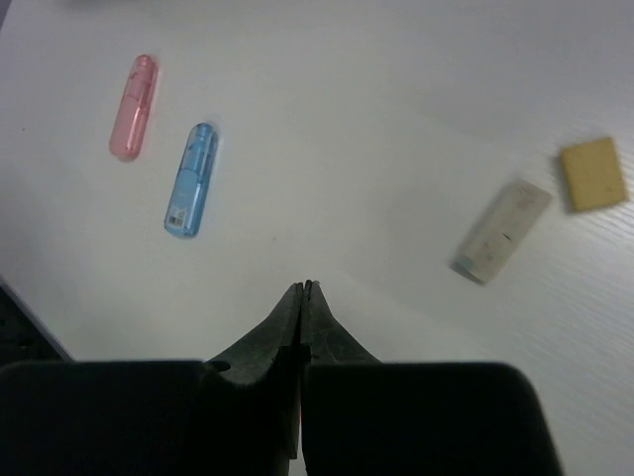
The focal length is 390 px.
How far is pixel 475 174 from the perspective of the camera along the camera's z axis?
0.708 feet

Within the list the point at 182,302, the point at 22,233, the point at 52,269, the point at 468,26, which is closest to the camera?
the point at 468,26

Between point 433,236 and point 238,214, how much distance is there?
13.6cm

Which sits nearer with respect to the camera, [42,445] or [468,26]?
[42,445]

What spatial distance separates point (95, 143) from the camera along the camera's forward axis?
1.145ft

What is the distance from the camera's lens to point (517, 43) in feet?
0.694

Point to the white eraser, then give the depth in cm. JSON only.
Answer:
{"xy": [500, 230], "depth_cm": 19.9}

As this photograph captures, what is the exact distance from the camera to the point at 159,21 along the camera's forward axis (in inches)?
12.83

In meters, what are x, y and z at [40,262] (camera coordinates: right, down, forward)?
(-0.266, 0.021, 0.369)

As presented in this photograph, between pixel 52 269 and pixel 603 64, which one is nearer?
pixel 603 64

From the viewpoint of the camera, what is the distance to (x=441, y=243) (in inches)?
8.69

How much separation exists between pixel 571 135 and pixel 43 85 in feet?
1.505

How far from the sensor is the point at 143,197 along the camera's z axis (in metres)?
0.319

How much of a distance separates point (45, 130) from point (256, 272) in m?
0.285

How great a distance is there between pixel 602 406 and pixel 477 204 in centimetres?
11.4

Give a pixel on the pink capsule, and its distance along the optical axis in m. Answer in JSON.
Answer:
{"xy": [134, 106], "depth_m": 0.315}

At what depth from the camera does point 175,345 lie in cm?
29.3

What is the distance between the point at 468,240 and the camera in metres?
0.215

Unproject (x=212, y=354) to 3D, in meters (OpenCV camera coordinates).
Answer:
(-0.076, 0.081, 0.279)
